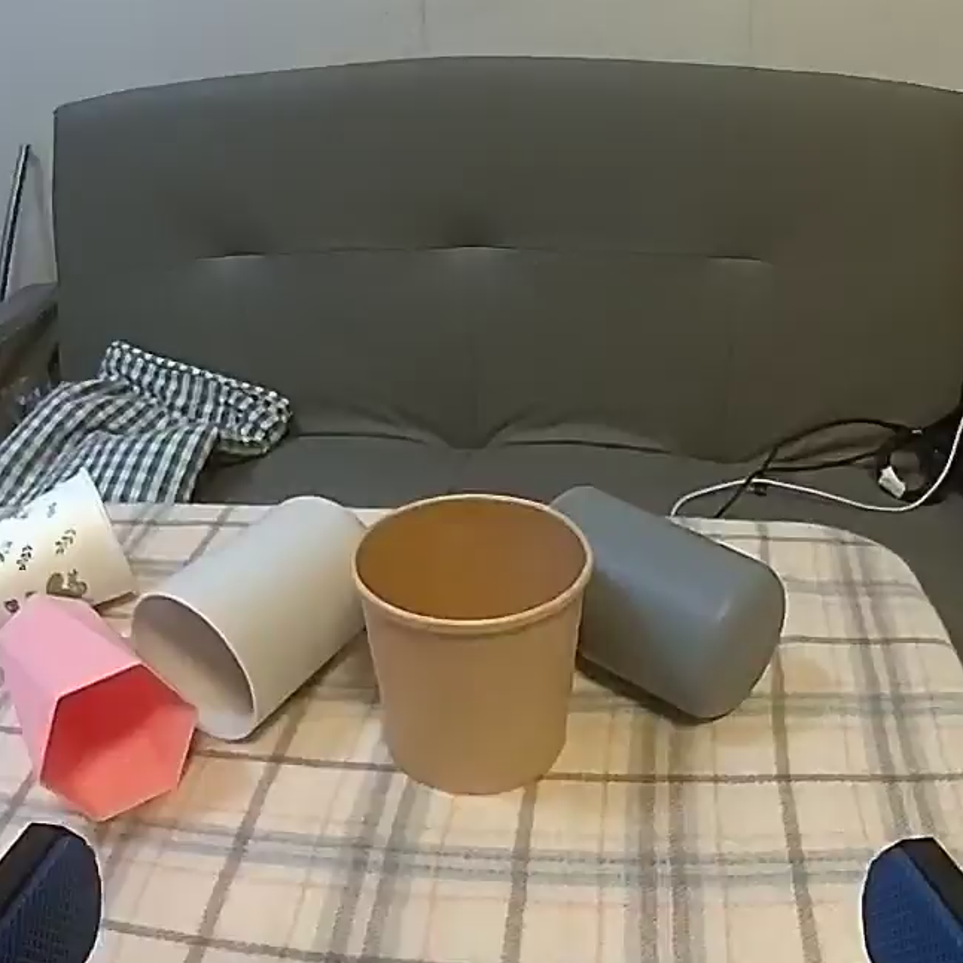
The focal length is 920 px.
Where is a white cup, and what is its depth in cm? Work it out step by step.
Position in the image: (267, 609)
Edge pixels: (214, 549), (321, 667)
Size in pixels = √((321 - 214)² + (667 - 549)²) = 159 px
True size ≈ 6.5 cm
Depth = focal length × true size / size in pixels = 920 × 6.5 / 159 = 37.6 cm
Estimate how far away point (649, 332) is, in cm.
98.4
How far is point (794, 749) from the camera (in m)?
0.356
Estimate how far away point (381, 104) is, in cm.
93.8
